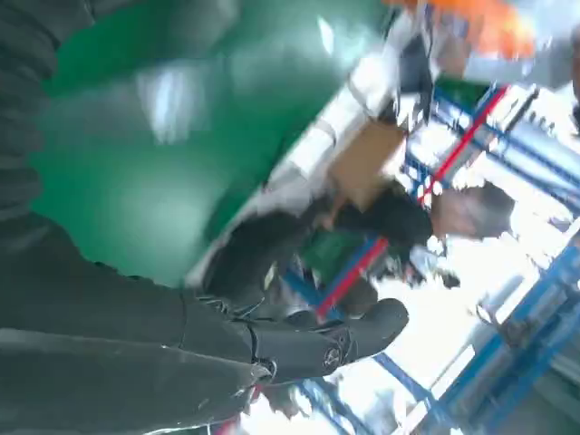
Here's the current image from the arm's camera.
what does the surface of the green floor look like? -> it's plain and shiny, with whitish reflections on it.
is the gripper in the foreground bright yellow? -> no, it's dark grey or black.
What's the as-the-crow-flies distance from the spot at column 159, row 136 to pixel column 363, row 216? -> around 80.1 cm
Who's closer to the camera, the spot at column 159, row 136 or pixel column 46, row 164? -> pixel column 46, row 164
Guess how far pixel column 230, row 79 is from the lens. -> around 51.4 cm
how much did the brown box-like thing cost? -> can't tell from the photo
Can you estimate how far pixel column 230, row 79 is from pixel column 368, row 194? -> around 68.2 cm
